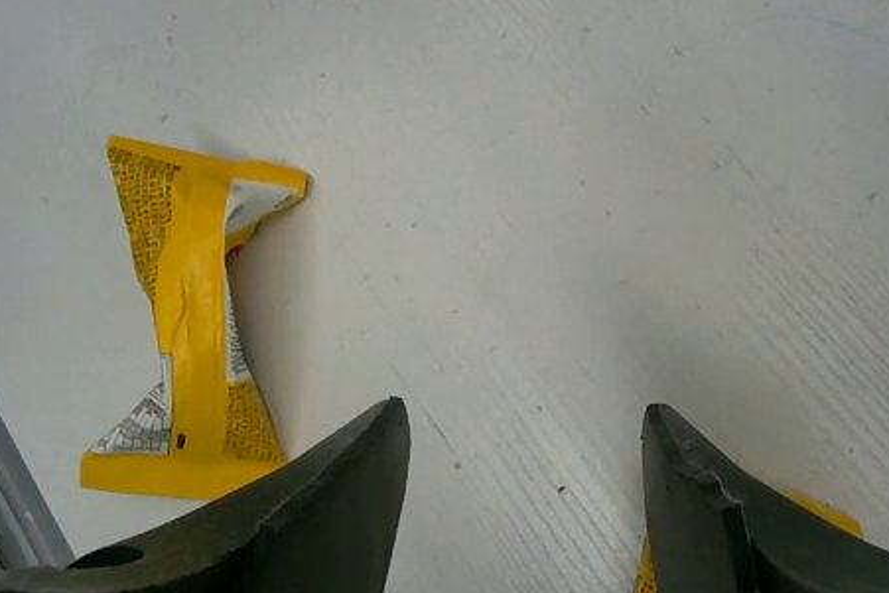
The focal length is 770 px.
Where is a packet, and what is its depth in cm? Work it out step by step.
Location: (198, 438)
Edges: (180, 497), (209, 157)
Size in the image = √((209 − 180)² + (497 − 157)²) = 341 px
Physical size ≈ 11.8 cm
Distance = focal length × physical size / size in the image = 770 × 11.8 / 341 = 26.6 cm
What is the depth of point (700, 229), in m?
0.246
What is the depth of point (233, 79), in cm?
29.7
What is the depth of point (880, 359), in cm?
22.9
